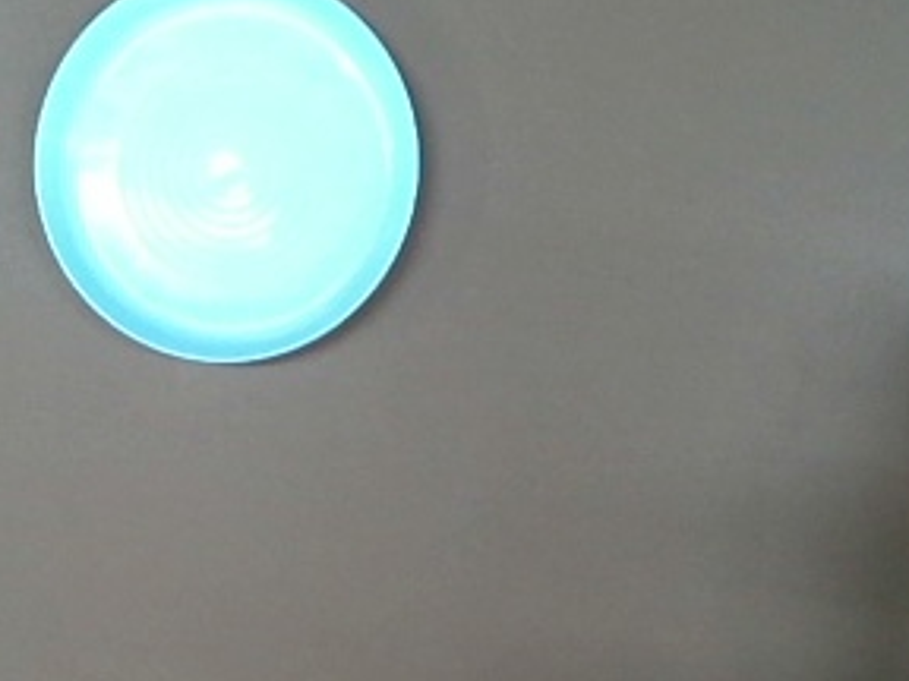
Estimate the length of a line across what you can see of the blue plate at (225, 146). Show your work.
Real size ≈ 18.4 cm
Edge pixels: (36, 163), (418, 163)
Apparent size = 418 − 36 = 382 px
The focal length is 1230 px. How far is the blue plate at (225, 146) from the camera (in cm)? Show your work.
Depth = focal length × real size ÷ apparent size = 1230 × 18.4 ÷ 382 = 59.2 cm
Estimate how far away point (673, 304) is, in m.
0.588
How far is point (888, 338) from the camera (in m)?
0.581
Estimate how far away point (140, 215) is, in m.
0.601
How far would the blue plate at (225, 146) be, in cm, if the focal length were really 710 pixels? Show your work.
Depth = focal length × real size ÷ apparent size = 710 × 18.4 ÷ 382 = 34.2 cm
